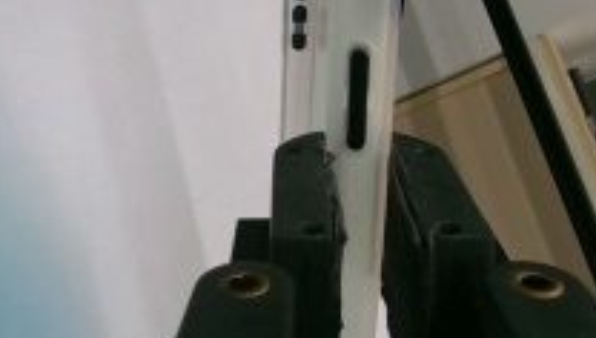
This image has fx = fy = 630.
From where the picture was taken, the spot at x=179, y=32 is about 33cm away.
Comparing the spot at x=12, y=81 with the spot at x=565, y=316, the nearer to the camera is the spot at x=565, y=316.
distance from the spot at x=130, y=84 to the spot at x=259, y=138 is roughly 10cm
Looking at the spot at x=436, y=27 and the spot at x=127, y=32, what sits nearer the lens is the spot at x=127, y=32.
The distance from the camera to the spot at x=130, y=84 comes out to 28cm.
